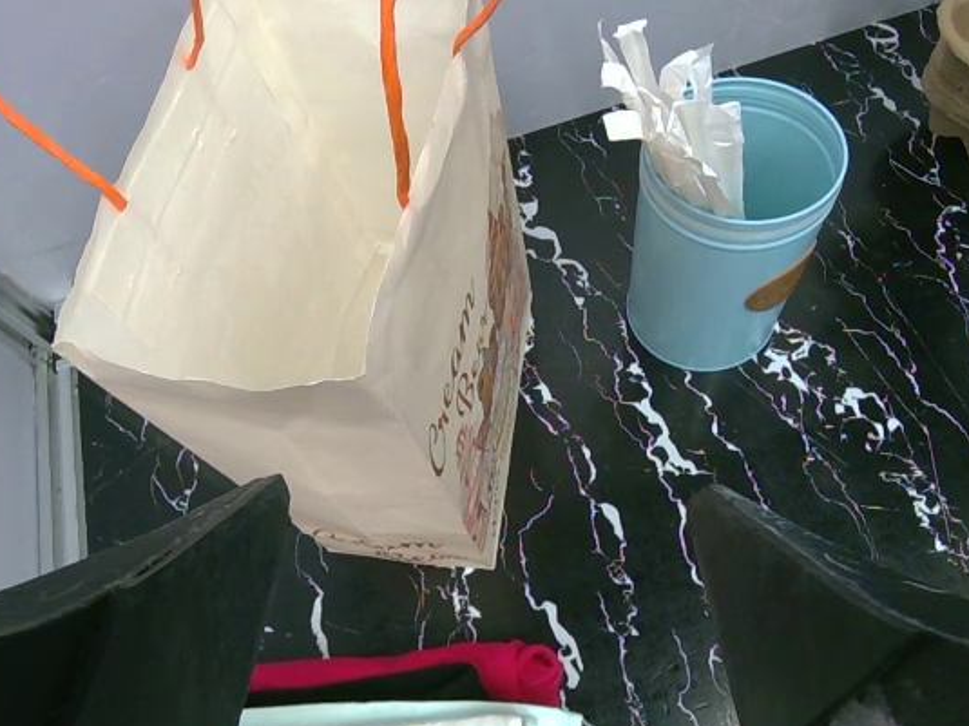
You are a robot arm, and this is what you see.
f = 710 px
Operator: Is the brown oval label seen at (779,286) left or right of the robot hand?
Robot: Right, I think.
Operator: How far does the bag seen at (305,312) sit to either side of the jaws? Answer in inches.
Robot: Best guess: 4.4 in left.
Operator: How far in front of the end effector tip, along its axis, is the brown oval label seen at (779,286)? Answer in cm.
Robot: That'd be 24.0 cm.
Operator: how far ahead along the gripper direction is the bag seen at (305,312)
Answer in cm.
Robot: About 22.9 cm.
